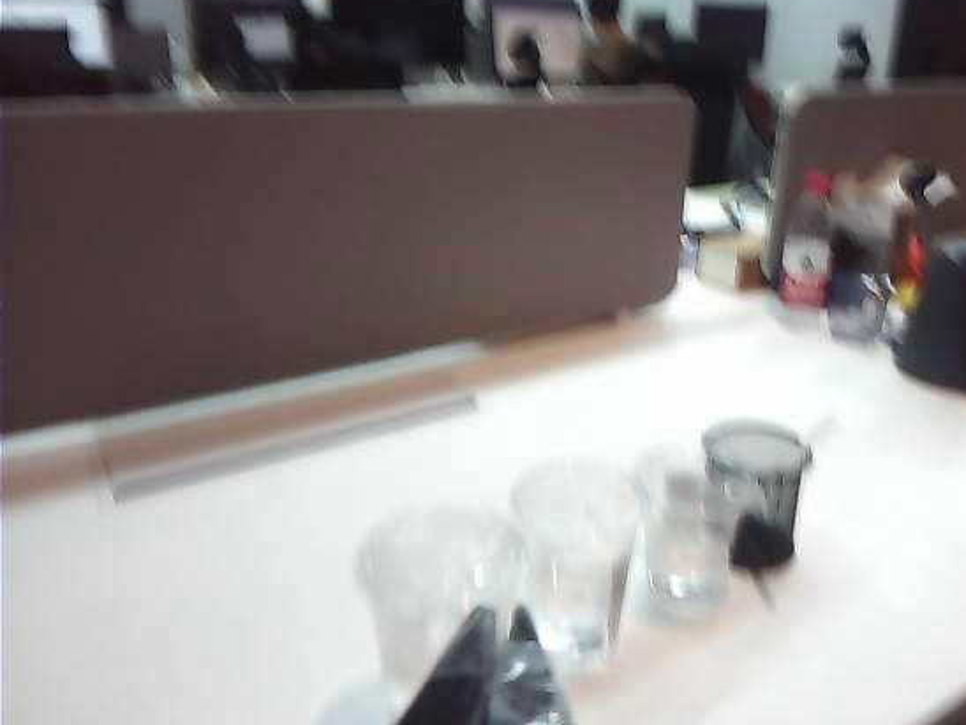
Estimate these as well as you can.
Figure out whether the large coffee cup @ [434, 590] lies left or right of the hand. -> Left
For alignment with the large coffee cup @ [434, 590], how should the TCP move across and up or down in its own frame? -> 0.068 meters left and 0.248 meters down
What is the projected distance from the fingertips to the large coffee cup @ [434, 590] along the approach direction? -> 0.232 meters
